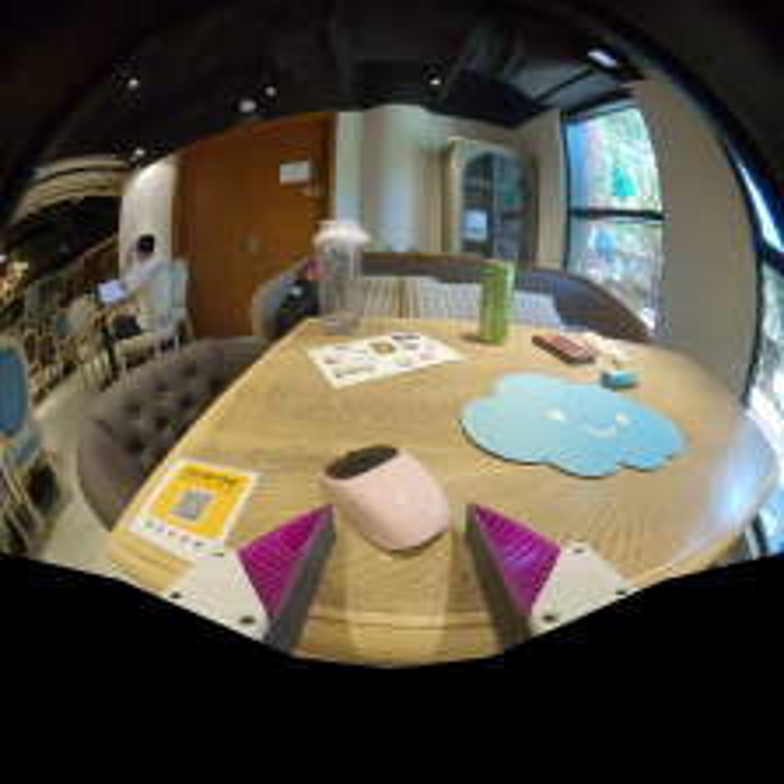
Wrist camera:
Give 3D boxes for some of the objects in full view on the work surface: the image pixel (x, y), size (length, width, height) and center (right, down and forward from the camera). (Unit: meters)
1. pink computer mouse: [383, 491]; [0.090, 0.056, 0.032]; [-0.005, 0.073, 0.204] m

